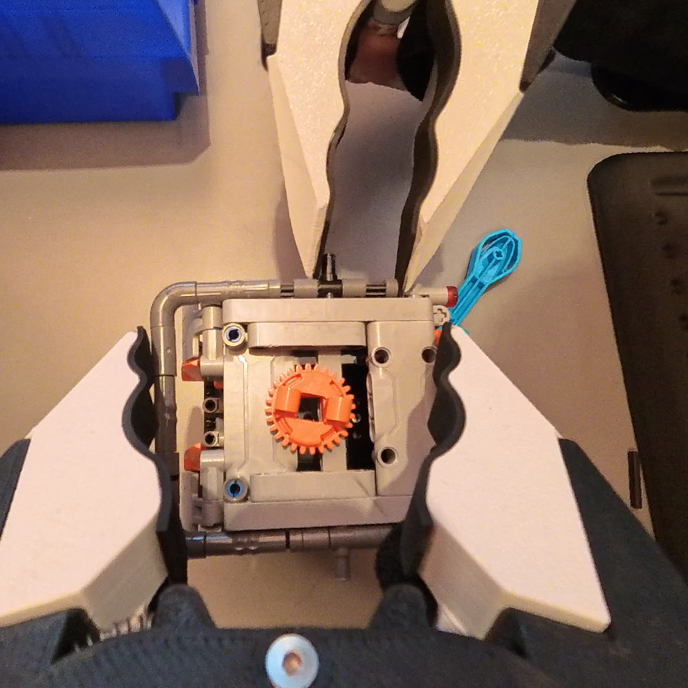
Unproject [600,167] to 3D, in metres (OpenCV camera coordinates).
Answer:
(0.155, -0.108, 0.296)

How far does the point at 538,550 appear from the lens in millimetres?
68

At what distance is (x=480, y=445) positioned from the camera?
0.087m

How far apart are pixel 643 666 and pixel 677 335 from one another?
0.262 meters

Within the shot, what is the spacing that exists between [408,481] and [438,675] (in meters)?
0.087

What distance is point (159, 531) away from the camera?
6.4cm

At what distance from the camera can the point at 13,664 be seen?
0.148 ft

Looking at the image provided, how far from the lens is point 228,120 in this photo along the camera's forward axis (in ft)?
0.877

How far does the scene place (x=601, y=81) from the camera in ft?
1.044

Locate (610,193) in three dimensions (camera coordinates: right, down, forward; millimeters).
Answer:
(159, -90, 290)

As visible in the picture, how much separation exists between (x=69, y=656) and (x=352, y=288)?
12.2 centimetres

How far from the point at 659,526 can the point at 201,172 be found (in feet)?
1.093

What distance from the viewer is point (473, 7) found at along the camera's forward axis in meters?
0.127

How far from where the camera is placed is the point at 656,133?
0.322m

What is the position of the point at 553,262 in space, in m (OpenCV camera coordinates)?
(0.125, -0.048, 0.286)

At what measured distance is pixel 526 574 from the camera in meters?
0.064
